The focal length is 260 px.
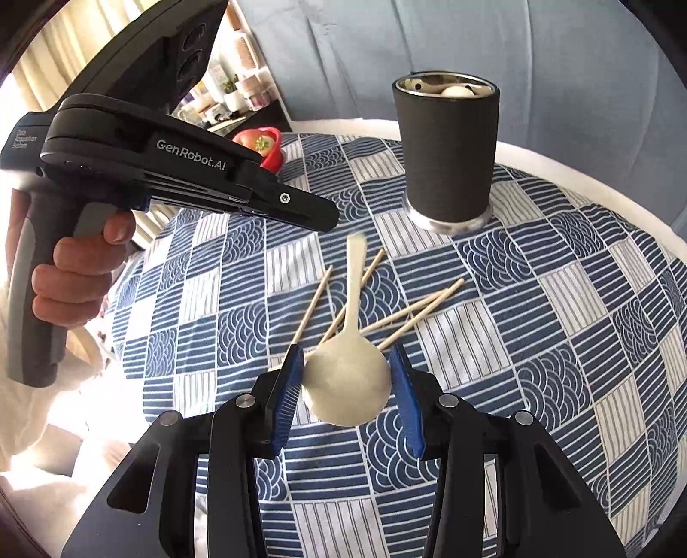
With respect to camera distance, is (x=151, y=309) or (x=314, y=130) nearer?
(x=151, y=309)

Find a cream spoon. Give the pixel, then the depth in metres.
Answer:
[346,386], 0.111 metres

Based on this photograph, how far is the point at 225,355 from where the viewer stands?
273 mm

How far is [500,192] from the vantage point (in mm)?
297

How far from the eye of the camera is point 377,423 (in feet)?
0.66

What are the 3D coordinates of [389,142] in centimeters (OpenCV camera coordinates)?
(8.2, -25.4, 41.6)

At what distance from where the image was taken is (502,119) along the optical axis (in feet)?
1.02

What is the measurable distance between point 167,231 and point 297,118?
43.6 cm

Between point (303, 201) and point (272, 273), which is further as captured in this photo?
point (272, 273)

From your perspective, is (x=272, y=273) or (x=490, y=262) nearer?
(x=490, y=262)

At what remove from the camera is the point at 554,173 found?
0.30 meters

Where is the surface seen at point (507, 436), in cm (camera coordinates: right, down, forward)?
(5.2, 4.8, 6.1)

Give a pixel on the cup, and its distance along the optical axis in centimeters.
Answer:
(447,150), 20.5 centimeters

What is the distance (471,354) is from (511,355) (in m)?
0.04

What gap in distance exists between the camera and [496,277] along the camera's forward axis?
0.24 m

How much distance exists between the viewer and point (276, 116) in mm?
589

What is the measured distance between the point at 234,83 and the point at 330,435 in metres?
0.80

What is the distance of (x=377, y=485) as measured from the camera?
0.17 metres

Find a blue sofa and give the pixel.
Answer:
[515,52]

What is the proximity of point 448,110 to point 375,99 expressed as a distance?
34.7 centimetres
